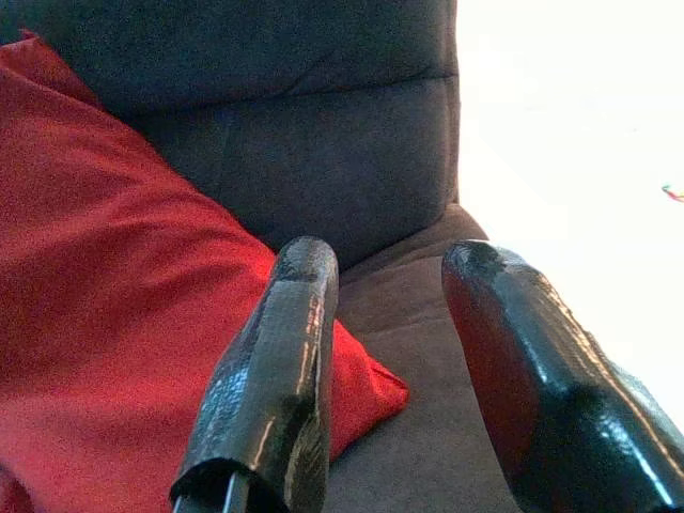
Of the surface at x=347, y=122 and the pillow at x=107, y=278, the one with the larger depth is the surface at x=347, y=122.
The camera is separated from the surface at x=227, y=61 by 19in.
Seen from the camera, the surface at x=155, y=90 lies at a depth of 20in.
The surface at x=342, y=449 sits 13in from the camera.
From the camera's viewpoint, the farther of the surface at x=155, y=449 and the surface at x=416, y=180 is the surface at x=416, y=180.
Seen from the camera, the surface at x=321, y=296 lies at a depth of 3in.
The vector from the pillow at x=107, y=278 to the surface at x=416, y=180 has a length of 14in.
